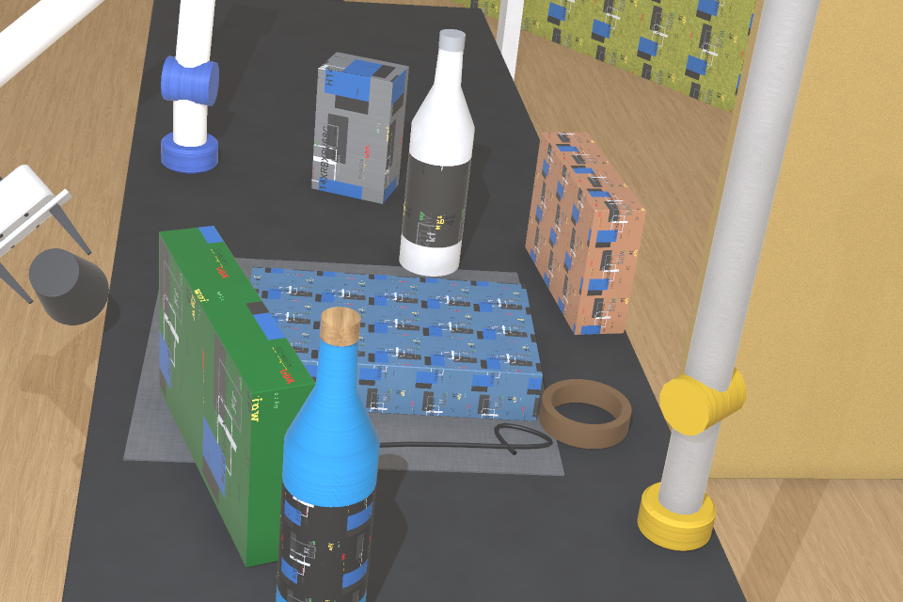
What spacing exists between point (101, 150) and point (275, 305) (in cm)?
259.8

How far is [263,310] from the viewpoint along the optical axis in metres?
1.30

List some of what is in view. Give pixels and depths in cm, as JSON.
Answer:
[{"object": "cup", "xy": [69, 286], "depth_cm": 146.1}]

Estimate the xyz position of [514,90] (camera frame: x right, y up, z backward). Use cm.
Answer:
(10.5, 34.6, -235.9)

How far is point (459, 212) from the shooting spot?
1746 millimetres

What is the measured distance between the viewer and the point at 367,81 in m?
1.86

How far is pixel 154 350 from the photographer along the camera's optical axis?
5.135 feet

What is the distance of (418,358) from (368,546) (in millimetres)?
350

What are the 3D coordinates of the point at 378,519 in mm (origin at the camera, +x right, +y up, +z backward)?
(-69, -207, -1352)

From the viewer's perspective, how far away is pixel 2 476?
2.70 metres

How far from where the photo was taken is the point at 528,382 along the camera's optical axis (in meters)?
1.49

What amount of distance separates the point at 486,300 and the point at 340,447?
53.7cm

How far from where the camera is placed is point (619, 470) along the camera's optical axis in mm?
1460

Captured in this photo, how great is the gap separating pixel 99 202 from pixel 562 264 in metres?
2.26

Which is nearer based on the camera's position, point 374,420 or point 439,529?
point 439,529

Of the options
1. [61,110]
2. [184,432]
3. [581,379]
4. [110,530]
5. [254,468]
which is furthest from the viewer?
[61,110]

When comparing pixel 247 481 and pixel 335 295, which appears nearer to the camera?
pixel 247 481

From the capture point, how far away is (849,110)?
253.3 cm
